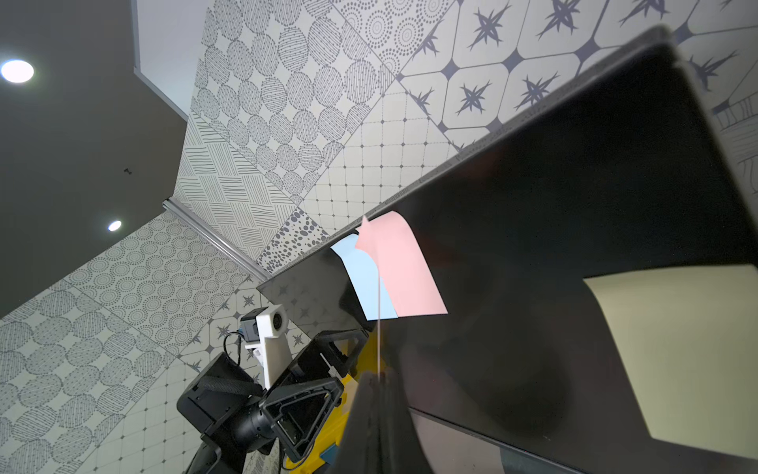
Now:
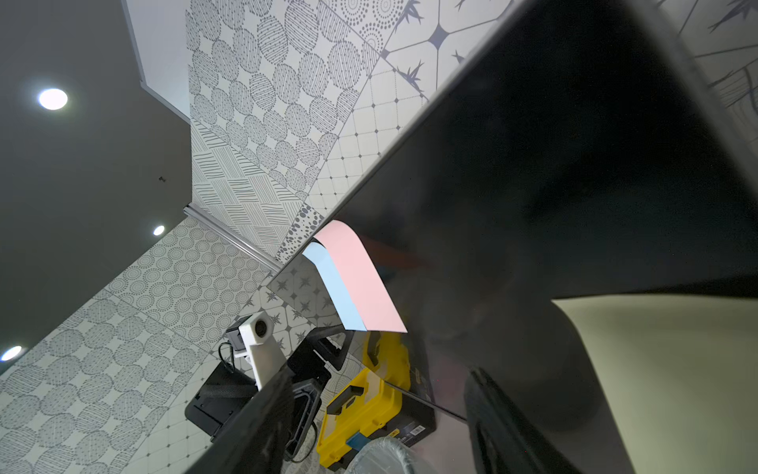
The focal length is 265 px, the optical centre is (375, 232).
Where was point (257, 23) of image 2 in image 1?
[280, 31]
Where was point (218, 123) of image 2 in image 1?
[220, 118]
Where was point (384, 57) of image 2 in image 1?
[399, 80]
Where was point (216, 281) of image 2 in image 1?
[190, 280]
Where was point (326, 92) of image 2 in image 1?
[338, 104]
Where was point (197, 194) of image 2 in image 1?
[181, 188]
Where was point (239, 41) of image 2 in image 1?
[259, 45]
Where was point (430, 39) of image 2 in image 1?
[442, 71]
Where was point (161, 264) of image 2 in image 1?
[132, 258]
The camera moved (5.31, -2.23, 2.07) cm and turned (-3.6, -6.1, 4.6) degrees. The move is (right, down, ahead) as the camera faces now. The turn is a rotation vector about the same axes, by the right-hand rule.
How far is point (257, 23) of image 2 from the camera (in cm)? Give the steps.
Same point in image 1: (280, 31)
Lens distortion: small, but non-square pixels can throw off triangulation
Depth by eye ≈ 44.7 cm
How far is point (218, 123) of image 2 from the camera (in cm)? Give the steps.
Same point in image 1: (220, 118)
Lens distortion: small, but non-square pixels can throw off triangulation
Depth by eye ≈ 64.3 cm
